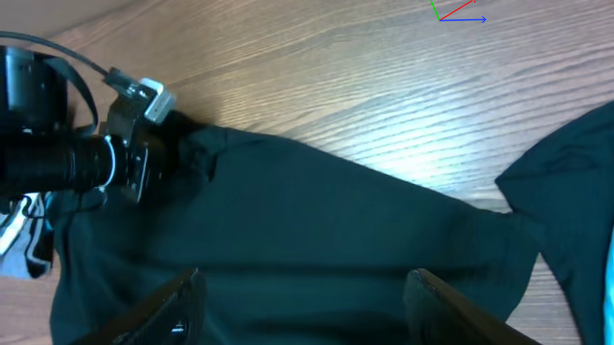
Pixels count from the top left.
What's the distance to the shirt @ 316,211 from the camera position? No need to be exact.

38cm

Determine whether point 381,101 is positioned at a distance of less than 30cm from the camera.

no

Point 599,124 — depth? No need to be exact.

29cm

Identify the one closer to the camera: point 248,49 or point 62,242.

point 248,49

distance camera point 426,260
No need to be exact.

33cm

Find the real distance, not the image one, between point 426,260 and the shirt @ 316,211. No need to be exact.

13cm

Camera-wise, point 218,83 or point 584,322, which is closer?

point 584,322

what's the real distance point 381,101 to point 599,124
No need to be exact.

20cm

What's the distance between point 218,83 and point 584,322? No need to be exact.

49cm

